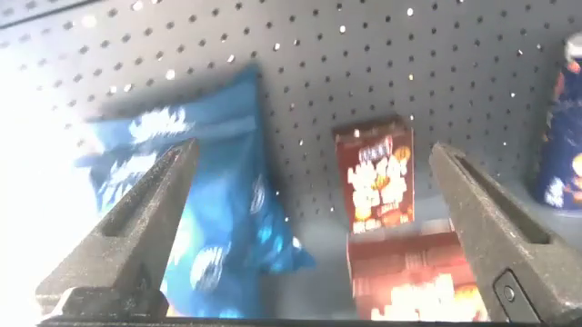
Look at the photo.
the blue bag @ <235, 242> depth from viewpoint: 28.1 cm
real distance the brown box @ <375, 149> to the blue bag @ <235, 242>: 20.0 cm
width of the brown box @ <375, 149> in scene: 9.0 cm
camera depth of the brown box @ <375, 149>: 36.5 cm
